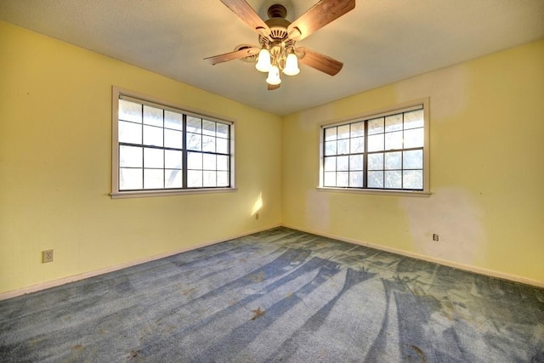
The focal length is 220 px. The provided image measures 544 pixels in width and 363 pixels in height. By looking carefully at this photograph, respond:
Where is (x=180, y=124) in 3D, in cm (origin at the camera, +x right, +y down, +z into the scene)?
(-145, -90, 349)

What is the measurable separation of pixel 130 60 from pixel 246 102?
1.92 m

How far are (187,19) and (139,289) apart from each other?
2713 millimetres

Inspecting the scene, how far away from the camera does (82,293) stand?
7.25 feet

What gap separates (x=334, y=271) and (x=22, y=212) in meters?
3.41

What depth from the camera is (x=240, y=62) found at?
275 centimetres

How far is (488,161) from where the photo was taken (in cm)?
264

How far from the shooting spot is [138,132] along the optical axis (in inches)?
120

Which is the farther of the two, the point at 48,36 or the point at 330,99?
the point at 330,99

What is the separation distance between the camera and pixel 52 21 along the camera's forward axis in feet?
6.85

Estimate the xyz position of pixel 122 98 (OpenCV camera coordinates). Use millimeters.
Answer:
(-1948, -1088, 2873)

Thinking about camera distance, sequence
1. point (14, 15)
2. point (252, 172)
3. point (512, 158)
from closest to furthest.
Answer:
point (14, 15) < point (512, 158) < point (252, 172)

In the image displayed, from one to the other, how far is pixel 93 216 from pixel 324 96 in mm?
3815

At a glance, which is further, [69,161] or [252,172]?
[252,172]

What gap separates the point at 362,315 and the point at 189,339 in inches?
55.3

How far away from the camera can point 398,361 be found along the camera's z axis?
1418 mm

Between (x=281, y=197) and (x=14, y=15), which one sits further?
(x=281, y=197)

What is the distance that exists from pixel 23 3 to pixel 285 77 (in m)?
2.66

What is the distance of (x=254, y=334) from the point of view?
1662mm

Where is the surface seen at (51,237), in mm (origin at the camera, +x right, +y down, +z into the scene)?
(-2352, 598, 2346)

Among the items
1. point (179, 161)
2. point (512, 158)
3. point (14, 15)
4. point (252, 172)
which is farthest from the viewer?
point (252, 172)

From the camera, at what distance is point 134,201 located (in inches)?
115

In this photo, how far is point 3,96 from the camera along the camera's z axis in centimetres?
210
